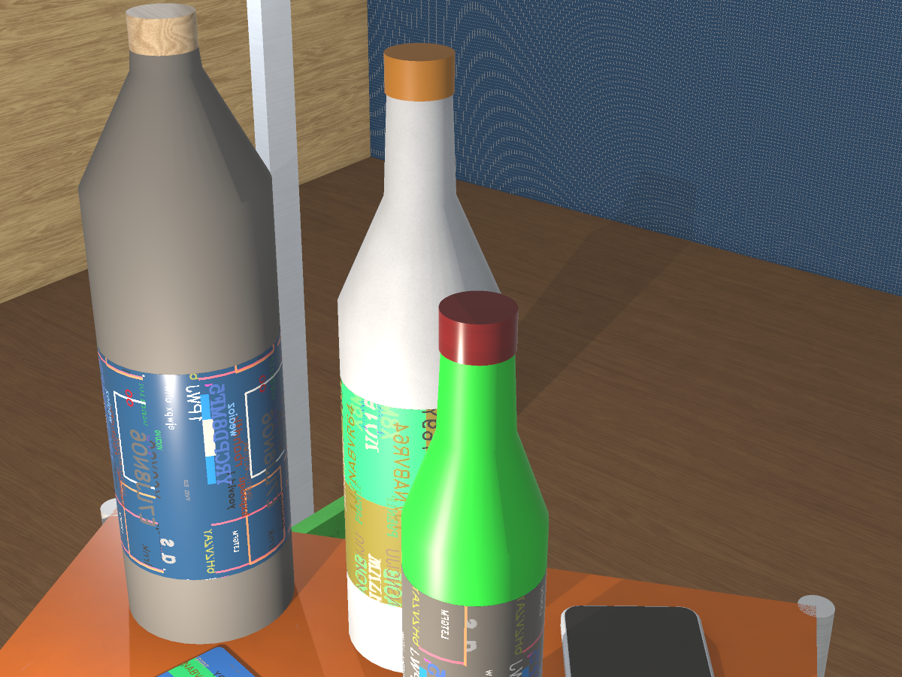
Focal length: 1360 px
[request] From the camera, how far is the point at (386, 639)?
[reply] Somewhere near 665 mm.
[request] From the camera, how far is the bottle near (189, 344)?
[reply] Somewhere near 615 mm.
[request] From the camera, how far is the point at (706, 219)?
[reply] Somewhere near 4289 mm.
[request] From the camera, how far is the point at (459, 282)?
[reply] Somewhere near 592 mm.
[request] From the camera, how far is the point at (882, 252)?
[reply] Somewhere near 3967 mm.
